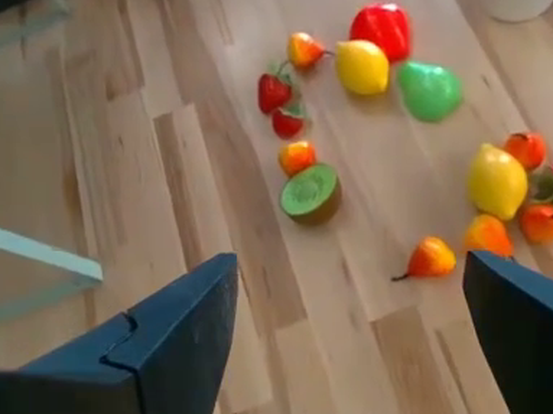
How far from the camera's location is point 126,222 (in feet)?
1.444

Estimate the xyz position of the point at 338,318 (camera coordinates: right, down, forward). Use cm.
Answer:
(4.9, 8.6, 36.5)

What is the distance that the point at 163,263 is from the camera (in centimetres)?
41.8

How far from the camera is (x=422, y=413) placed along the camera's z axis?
0.331 m

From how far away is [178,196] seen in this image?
43.4cm

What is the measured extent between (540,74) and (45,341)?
1.592 feet

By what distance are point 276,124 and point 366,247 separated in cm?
13.4

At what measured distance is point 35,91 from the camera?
517 millimetres

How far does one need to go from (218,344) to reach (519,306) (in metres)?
0.056

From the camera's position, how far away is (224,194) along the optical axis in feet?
1.386

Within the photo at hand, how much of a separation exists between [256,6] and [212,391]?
0.453 meters

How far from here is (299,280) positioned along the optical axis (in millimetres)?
382

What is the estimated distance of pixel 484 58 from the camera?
39.2 cm

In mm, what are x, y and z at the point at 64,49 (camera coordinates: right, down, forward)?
(-232, -173, 524)

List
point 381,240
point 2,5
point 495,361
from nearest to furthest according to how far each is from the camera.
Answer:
point 495,361 → point 381,240 → point 2,5

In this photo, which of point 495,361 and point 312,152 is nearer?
point 495,361

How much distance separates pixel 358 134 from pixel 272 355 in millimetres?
197

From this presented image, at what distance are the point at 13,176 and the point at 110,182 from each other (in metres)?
0.111

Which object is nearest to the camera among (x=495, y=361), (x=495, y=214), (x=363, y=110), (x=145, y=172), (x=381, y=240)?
(x=495, y=361)

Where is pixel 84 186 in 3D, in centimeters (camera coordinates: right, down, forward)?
(-18.3, -2.0, 46.4)

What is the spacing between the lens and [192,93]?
0.463 m

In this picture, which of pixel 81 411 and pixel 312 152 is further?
pixel 312 152

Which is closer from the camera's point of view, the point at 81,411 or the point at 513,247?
the point at 81,411
